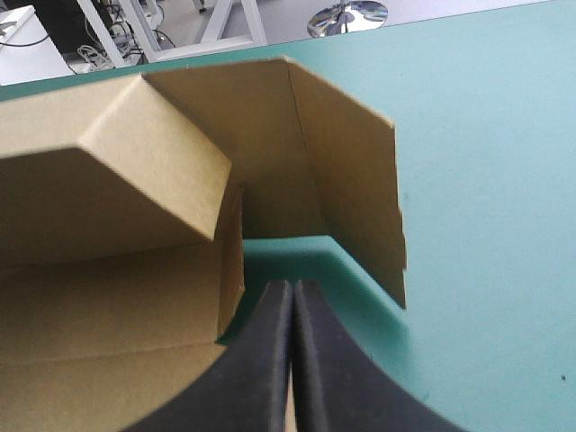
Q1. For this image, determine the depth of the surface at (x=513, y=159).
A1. 0.436 m.

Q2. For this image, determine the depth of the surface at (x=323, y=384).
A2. 0.073 m.

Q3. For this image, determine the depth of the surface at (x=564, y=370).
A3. 0.305 m.

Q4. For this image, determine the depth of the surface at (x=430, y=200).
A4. 0.425 m.

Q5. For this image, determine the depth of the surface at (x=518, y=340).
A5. 0.324 m.

